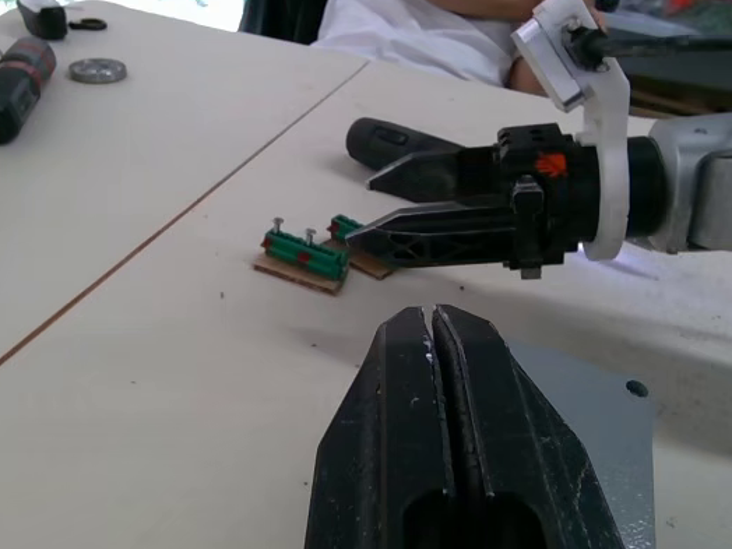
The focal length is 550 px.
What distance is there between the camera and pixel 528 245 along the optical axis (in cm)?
24.2

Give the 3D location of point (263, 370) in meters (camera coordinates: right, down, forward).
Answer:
(-0.046, 0.043, 0.249)

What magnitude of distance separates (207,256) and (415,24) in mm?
728

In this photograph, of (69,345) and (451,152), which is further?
(451,152)

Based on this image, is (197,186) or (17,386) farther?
(197,186)

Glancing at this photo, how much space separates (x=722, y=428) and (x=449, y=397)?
243 millimetres

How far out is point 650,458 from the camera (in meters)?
0.147

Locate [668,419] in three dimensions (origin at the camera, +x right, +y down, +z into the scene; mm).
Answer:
(140, 67, 250)

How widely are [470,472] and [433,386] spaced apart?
0.013m

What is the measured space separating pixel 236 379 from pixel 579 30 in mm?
204

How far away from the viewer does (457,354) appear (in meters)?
0.076

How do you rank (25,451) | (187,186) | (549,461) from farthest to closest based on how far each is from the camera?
(187,186), (25,451), (549,461)

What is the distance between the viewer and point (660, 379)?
270 mm

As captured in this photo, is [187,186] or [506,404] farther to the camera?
[187,186]

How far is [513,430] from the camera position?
63mm

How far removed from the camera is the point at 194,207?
1.152ft

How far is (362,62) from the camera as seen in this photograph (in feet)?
2.111

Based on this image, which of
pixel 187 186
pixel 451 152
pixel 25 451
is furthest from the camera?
pixel 187 186

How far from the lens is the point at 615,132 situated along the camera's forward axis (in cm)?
22.7

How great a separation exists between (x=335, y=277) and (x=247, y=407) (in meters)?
0.093

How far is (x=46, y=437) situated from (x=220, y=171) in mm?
225

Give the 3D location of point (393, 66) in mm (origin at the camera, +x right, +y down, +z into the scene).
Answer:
(32, -243, 643)

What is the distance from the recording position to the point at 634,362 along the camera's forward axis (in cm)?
27.7
